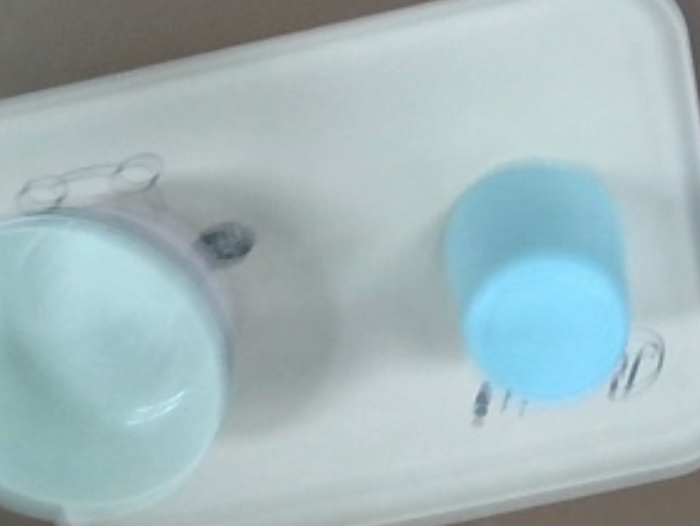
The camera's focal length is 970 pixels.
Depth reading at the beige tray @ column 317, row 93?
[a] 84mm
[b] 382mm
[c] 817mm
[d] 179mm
b
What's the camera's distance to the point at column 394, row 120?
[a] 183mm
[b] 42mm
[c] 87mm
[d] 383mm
d
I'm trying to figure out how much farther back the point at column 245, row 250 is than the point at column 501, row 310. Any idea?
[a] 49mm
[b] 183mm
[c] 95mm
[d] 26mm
c
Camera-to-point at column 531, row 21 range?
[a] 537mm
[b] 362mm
b
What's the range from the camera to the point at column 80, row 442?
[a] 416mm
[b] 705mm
a
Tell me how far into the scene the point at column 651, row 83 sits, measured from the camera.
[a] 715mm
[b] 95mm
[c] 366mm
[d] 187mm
c
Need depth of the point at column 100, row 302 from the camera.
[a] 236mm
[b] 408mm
b
